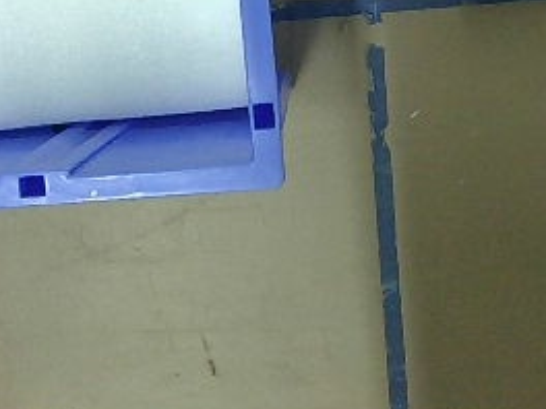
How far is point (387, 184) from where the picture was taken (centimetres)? The camera is separated from point (387, 184) by 51.4cm.
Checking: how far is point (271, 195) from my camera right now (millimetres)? Measured from the camera, point (271, 195) is 519mm away.
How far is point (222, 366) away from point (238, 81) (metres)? In the real scene, point (222, 366) and point (238, 81) are separated by 0.167m, point to point.
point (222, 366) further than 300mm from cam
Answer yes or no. Yes
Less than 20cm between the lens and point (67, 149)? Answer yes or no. No
